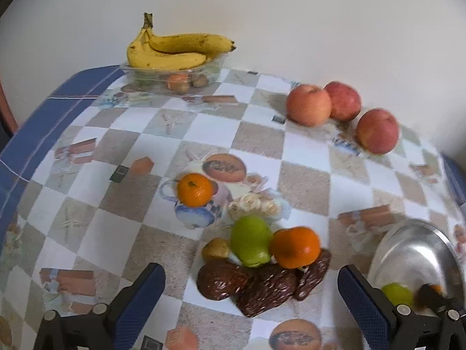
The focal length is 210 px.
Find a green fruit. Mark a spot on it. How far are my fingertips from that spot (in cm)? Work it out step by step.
Where the fingertips would meet: pixel (249, 257), depth ≈ 13.1 cm
Green fruit: pixel (250, 233), depth ≈ 17.8 cm
Forward = object depth − fingertip depth = 17.8 − 13.1 = 4.7 cm
Right of the fingertips ≈ 0.1 cm
Down from the fingertips ≈ -0.9 cm
Straight-line distance = √(forward² + right² + down²) = √(4.7² + 0.1² + (-0.9)²) = 4.8 cm
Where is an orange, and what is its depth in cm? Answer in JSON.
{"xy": [295, 247], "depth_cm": 15.4}
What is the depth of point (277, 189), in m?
0.244
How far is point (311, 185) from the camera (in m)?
0.251
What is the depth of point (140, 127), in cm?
26.7
